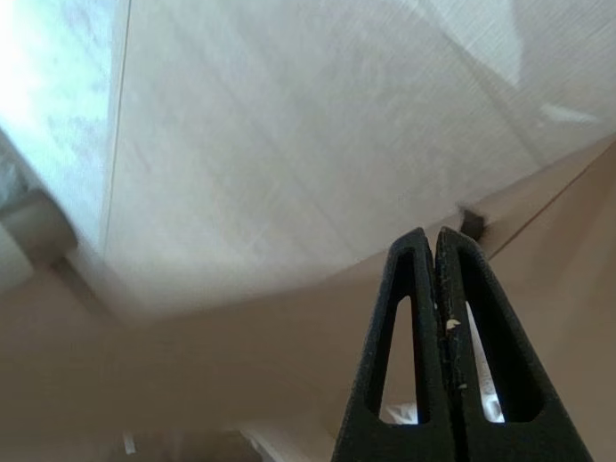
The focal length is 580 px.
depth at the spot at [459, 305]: 0.10 metres
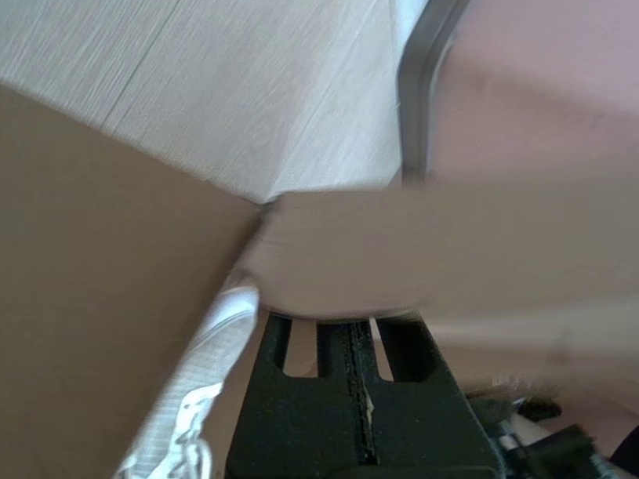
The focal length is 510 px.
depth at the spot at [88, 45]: 0.22 metres
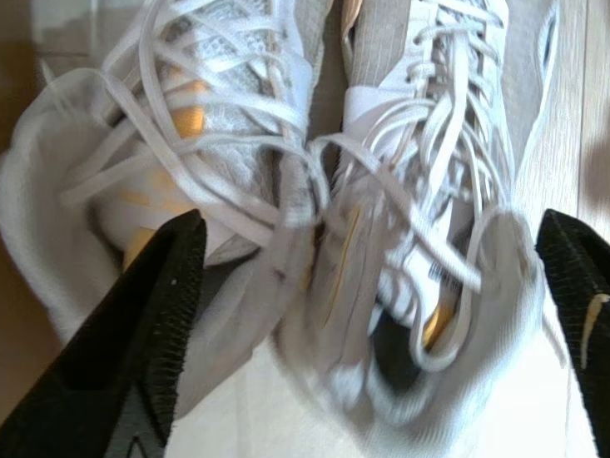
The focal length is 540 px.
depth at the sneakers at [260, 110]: 0.21 metres
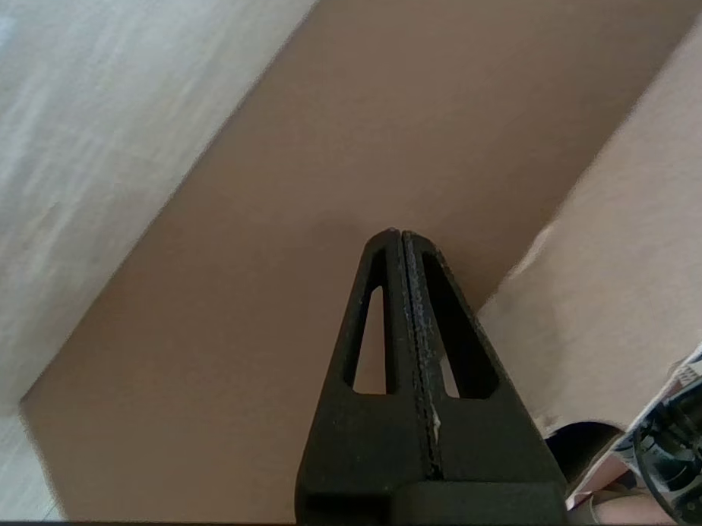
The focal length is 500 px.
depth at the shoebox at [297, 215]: 0.16 metres
